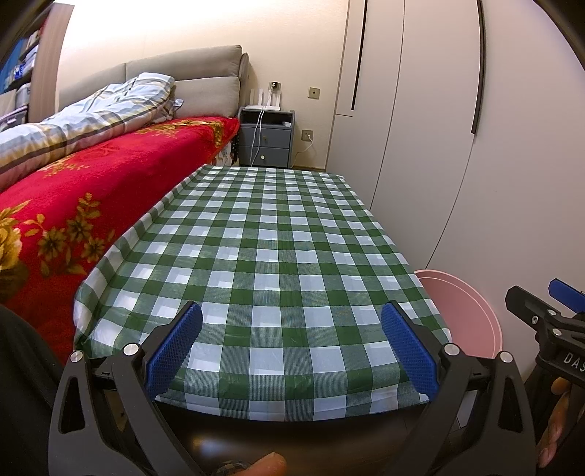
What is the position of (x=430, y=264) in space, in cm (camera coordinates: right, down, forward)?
(38.3, 7.1, 54.1)

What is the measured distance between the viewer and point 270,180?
24.88 inches

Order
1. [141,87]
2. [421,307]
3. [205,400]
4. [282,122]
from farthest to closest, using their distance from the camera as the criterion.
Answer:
[282,122] > [141,87] > [421,307] > [205,400]

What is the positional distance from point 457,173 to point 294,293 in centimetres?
49.4

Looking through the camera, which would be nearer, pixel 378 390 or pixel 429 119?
pixel 378 390

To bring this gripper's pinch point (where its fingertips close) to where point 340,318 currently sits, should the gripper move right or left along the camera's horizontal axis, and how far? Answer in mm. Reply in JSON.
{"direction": "right", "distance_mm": 57}

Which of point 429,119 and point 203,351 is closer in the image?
point 203,351

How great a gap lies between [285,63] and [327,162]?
0.858 metres

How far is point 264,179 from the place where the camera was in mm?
633

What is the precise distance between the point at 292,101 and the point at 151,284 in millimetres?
1623

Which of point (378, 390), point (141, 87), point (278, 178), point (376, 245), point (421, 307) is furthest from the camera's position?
point (141, 87)

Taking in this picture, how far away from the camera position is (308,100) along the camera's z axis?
1.452 metres

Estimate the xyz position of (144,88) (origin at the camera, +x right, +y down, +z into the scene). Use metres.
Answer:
(-0.825, -0.830, 0.830)

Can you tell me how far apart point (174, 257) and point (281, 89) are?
1.568 metres

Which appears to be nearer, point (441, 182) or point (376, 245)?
point (376, 245)

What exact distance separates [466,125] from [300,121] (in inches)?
53.74

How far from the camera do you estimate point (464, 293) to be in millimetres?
374

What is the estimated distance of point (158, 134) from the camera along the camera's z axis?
59.0 cm

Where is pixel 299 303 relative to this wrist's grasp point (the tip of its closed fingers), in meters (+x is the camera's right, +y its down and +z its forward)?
(0.008, 0.043, 0.134)

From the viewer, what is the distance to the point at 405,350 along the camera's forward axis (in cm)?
8.1

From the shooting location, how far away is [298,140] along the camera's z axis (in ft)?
5.300

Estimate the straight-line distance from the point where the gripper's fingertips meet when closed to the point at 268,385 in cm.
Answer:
10.9

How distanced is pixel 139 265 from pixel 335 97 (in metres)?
1.712

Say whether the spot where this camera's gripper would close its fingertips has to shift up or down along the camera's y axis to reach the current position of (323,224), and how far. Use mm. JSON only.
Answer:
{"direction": "up", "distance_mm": 64}

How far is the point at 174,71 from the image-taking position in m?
0.996

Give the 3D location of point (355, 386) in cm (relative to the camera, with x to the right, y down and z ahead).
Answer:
(6.1, 14.4, 17.9)

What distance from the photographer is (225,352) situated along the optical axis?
0.194m
